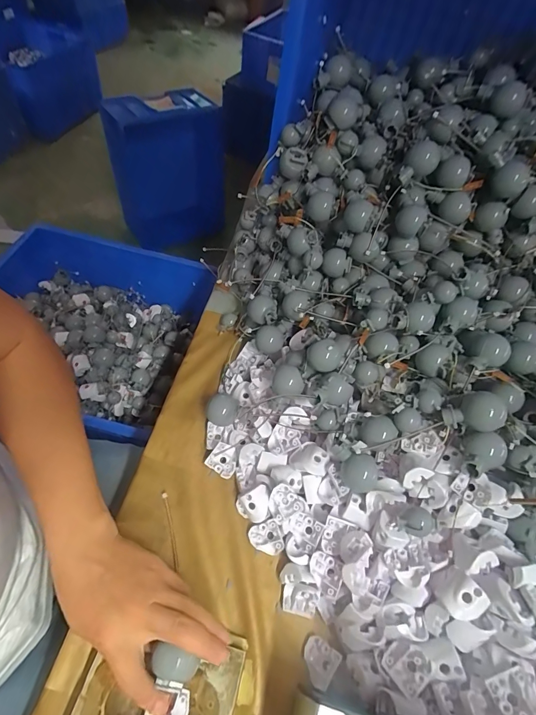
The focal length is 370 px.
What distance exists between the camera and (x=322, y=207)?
0.48 metres

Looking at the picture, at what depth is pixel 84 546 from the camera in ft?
0.94

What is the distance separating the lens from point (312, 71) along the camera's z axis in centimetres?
61.3

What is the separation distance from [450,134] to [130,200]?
164.8cm

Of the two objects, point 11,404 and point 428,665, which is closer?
point 428,665

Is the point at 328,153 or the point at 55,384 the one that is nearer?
the point at 55,384

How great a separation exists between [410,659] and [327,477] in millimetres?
153

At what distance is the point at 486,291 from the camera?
1.521 ft

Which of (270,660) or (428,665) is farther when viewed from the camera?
(270,660)

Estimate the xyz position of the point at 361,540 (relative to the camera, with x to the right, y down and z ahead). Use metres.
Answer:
(0.087, 0.170, 0.342)

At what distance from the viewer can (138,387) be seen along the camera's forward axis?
0.69 m

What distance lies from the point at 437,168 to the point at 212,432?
42.7cm

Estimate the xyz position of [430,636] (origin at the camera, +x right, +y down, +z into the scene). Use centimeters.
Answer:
(13.4, 22.9, 30.4)

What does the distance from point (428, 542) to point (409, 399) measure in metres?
0.13

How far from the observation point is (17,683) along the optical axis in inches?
13.09

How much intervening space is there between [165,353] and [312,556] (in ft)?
1.61

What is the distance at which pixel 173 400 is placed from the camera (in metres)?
0.46

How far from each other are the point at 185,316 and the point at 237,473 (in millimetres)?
574

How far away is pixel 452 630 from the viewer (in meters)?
0.29

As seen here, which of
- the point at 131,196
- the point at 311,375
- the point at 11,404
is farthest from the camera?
the point at 131,196

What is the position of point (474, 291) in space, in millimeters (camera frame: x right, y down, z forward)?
(248, -79, 445)

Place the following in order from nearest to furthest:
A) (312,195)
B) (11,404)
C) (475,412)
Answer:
(11,404)
(475,412)
(312,195)

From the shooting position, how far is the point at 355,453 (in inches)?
14.07
